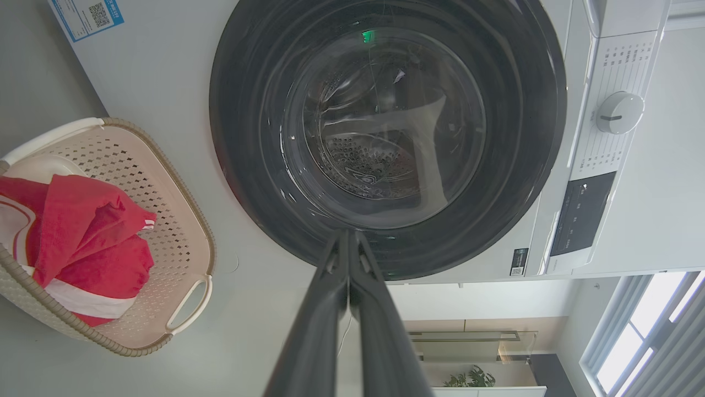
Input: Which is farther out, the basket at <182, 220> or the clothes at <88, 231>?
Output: the basket
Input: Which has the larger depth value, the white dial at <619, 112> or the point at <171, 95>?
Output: the point at <171, 95>
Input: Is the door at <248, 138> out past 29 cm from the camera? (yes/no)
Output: yes
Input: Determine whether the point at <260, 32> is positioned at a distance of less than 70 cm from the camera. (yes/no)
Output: yes
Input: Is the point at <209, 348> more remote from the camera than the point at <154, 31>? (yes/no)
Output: yes
